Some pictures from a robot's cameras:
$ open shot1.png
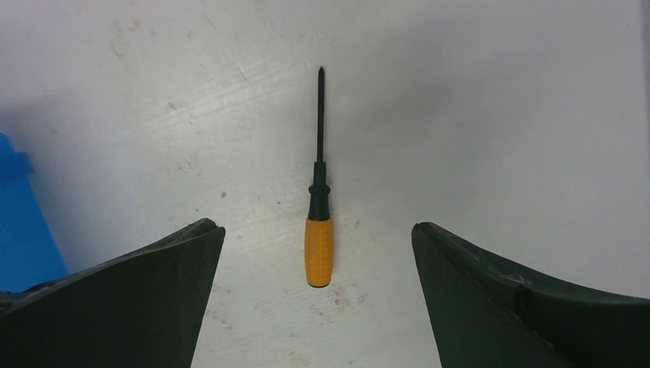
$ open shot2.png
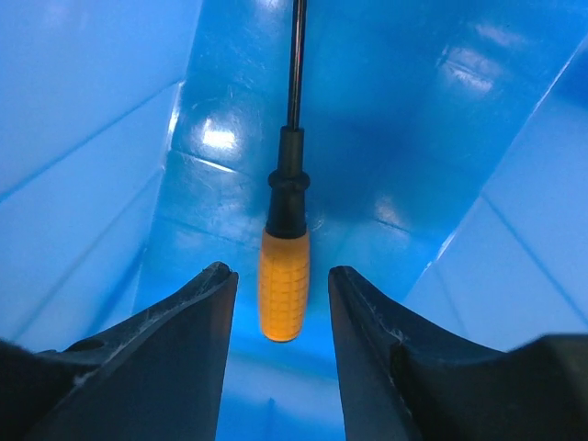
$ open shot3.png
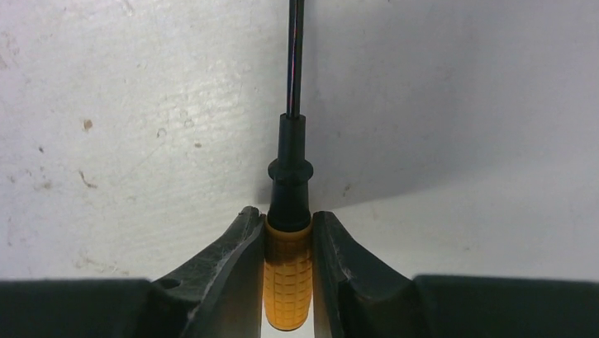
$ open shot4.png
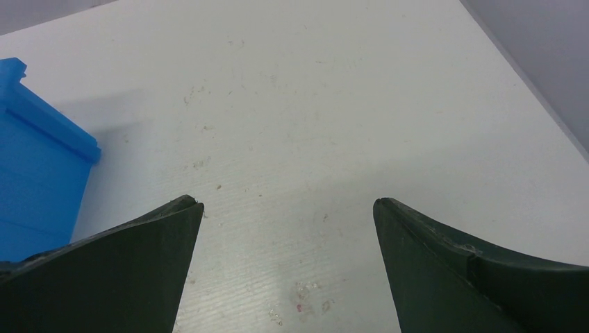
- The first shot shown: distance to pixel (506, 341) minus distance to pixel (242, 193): -0.183 meters
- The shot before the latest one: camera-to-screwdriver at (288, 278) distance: 0.133 meters
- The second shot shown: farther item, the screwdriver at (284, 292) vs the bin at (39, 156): the screwdriver
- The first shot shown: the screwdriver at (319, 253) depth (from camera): 0.246 meters
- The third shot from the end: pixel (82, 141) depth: 0.085 meters
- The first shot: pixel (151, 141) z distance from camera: 0.245 meters
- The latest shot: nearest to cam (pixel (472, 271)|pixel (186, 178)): pixel (472, 271)
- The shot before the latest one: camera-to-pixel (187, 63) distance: 0.122 meters
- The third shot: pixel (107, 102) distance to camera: 0.131 meters
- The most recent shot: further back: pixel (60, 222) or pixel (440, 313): pixel (60, 222)
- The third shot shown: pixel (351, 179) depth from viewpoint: 0.148 meters
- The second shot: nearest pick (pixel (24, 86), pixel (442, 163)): pixel (24, 86)
